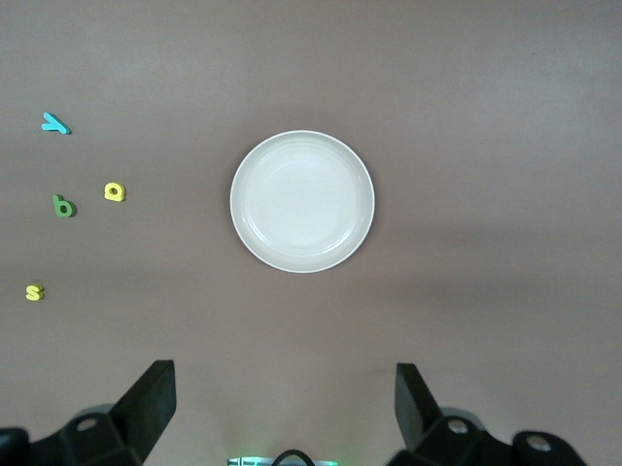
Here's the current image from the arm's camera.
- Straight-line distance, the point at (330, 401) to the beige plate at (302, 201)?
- About 34.0 centimeters.
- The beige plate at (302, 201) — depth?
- About 53.5 centimeters.
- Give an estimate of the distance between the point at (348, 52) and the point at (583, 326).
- About 54.8 centimeters.
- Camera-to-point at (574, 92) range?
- About 50.1 centimeters.
